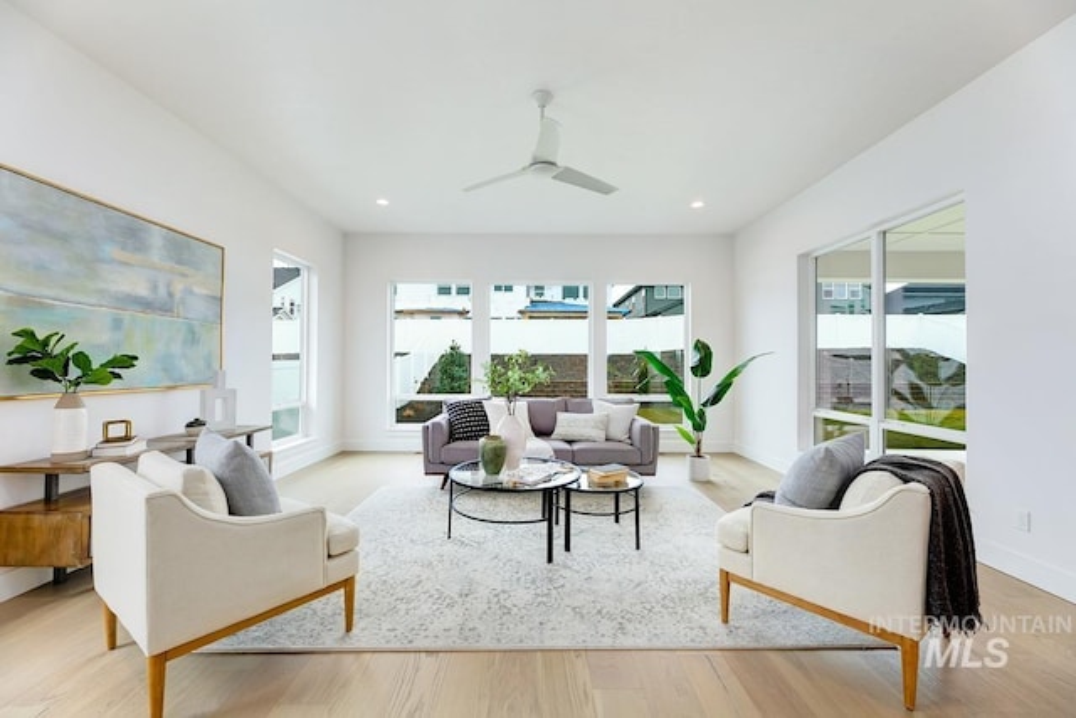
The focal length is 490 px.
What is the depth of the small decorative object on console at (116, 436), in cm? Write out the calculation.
Edge pixels: (93, 448), (147, 448)
Physical size ~ 30.1 cm
Size in pixels = 147 - 93 = 54 px
Distance = focal length * physical size / size in pixels = 490 * 30.1 / 54 = 273.1 cm
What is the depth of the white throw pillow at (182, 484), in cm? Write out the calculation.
Edge pixels: (137, 460), (228, 508)
Physical size ~ 38.0 cm
Size in pixels = sqrt((228 - 137)**2 + (508 - 460)**2) = 103 px
Distance = focal length * physical size / size in pixels = 490 * 38.0 / 103 = 180.8 cm
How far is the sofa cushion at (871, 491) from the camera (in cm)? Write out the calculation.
Edge pixels: (838, 509), (894, 475)
Physical size ~ 25.3 cm
Size in pixels = sqrt((894 - 838)**2 + (509 - 475)**2) = 66 px
Distance = focal length * physical size / size in pixels = 490 * 25.3 / 66 = 187.8 cm
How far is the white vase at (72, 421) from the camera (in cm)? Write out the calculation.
Edge pixels: (70, 391), (70, 460)
Physical size ~ 34.4 cm
Size in pixels = 460 - 391 = 69 px
Distance = focal length * physical size / size in pixels = 490 * 34.4 / 69 = 244.3 cm
